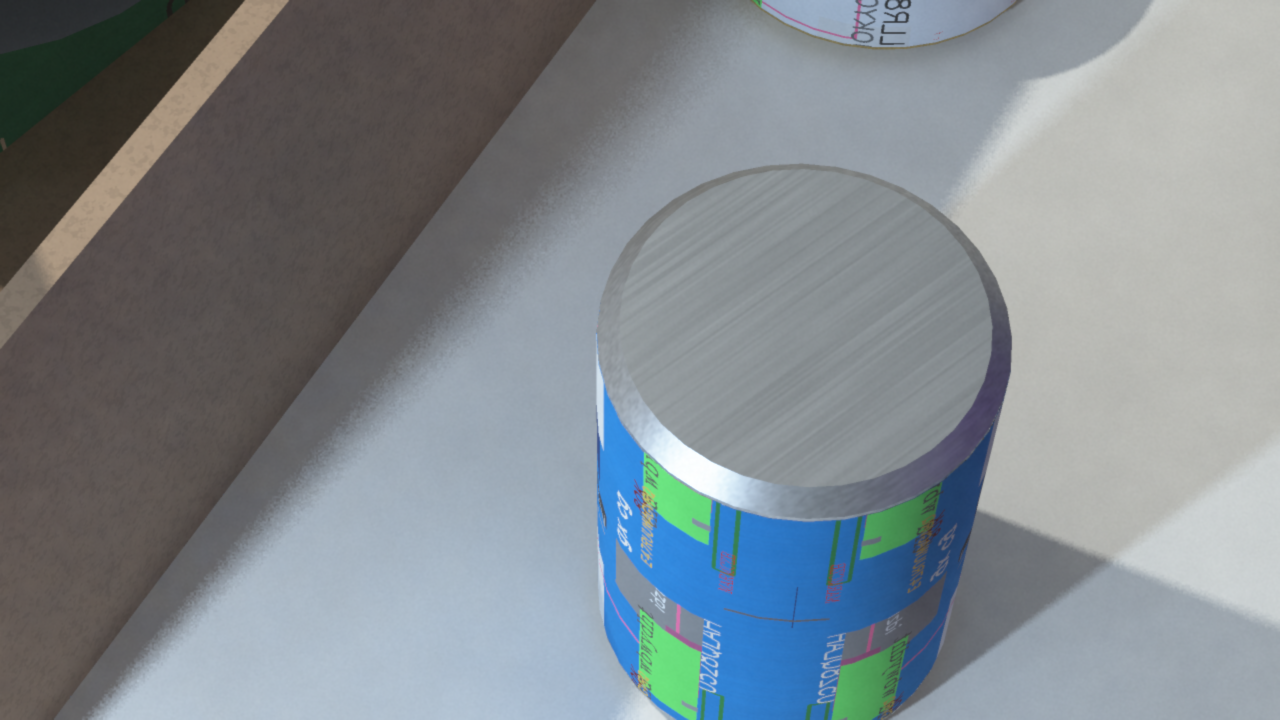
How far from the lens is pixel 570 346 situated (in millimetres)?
613

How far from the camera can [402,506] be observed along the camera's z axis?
592mm

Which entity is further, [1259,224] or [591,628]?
[1259,224]

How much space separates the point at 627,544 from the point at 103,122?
0.637 ft

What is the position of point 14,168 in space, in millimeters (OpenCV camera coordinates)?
(-143, -44, 632)

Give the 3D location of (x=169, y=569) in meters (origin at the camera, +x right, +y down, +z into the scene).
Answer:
(-0.100, 0.044, 0.583)

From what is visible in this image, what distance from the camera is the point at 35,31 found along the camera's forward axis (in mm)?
574

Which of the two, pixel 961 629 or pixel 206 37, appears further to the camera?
pixel 206 37

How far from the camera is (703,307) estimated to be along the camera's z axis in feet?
1.603

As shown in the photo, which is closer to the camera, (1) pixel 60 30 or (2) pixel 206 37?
(1) pixel 60 30

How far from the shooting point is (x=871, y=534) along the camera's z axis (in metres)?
0.480

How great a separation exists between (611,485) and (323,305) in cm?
11.1

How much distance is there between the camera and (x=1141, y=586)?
0.584 m

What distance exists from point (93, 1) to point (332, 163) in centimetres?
6.4

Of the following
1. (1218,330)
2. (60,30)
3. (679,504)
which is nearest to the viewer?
(679,504)

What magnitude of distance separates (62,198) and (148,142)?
141mm

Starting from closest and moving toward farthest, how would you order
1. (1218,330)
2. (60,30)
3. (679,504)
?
1. (679,504)
2. (60,30)
3. (1218,330)

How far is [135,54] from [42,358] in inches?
7.00

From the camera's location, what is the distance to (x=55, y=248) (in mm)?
482

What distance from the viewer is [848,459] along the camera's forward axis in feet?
1.552

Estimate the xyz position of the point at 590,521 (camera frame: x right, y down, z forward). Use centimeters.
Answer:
(-1.1, 3.5, 59.0)

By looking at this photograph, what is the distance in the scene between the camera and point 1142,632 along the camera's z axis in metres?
0.578

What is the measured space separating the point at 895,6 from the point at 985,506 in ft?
0.401
